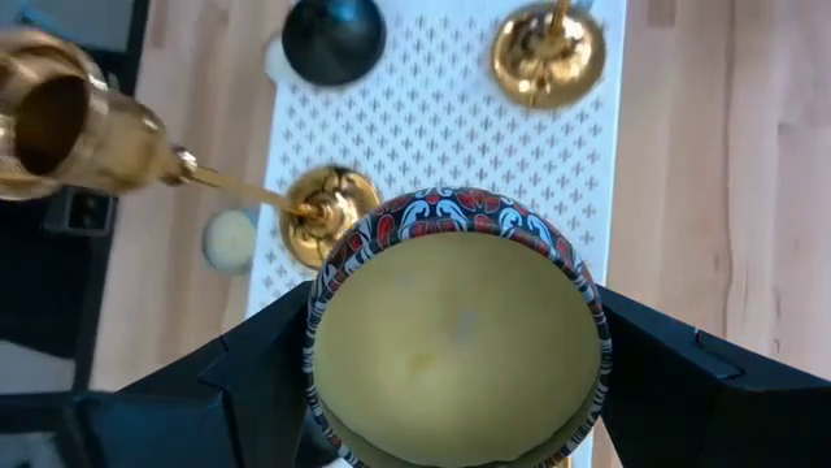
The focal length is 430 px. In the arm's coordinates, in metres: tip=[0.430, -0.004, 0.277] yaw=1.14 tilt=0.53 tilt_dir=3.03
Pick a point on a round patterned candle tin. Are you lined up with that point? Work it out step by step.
Round patterned candle tin: at (453, 339)
Going straight down, the gripper lands at: (455, 307)
Gap right in the picture: about 0.001 m
Gap up in the picture: about -0.006 m
Picture right, in the arm's axes = (cos(yaw), sin(yaw)) = (cos(1.14), sin(1.14)) = (0.418, 0.909)
Picture up, in the arm's axes = (-sin(yaw), cos(yaw)) = (-0.909, 0.418)
Move = gap right * picture right + gap up * picture up = 0.001 * (0.418, 0.909) + (-0.006) * (-0.909, 0.418) = (0.006, -0.002) m
Goal = tip + move = (0.430, -0.004) + (0.006, -0.002) = (0.436, -0.006) m
Distance to move = sqrt(0.006^2 + (-0.002)^2) = 0.006 m
Lined up (within 0.02 m)? 0.006 < 0.02, so yes
